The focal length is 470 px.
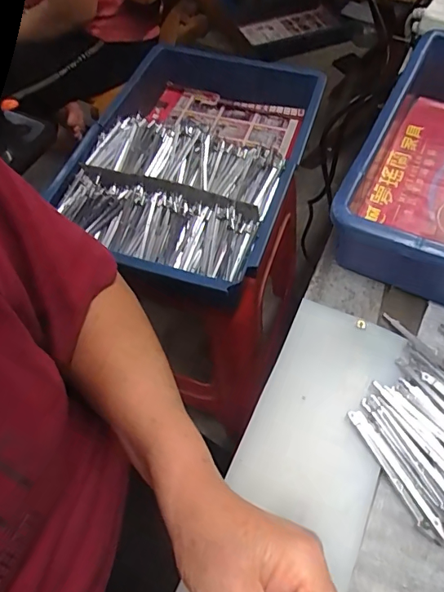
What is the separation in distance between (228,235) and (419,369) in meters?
0.266

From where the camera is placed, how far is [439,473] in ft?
1.007

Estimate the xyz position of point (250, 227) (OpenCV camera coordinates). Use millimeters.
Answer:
(34, -80, 544)

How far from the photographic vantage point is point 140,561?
1.209 feet

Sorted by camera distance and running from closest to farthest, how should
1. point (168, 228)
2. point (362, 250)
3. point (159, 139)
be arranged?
point (362, 250) → point (168, 228) → point (159, 139)

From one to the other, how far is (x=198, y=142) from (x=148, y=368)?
1.203ft

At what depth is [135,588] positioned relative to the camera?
1.190 ft

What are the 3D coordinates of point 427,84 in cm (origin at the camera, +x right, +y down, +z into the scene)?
(22.2, -22.9, 50.2)

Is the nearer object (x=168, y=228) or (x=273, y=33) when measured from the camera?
(x=168, y=228)

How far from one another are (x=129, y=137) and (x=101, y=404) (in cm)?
41.3

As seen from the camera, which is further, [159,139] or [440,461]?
[159,139]

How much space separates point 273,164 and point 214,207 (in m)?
0.112

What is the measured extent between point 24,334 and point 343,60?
60.68 inches

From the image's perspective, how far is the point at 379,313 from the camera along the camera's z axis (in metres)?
0.387

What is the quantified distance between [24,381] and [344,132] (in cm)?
77.6

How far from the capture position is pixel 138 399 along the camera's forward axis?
0.949 feet

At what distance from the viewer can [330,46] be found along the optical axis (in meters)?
1.523

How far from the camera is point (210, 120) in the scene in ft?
2.479

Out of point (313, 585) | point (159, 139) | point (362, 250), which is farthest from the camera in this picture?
point (159, 139)

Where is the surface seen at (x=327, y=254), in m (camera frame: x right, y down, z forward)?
(0.092, -0.037, 0.407)

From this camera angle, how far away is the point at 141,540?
374mm

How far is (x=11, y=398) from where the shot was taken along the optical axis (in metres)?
0.244
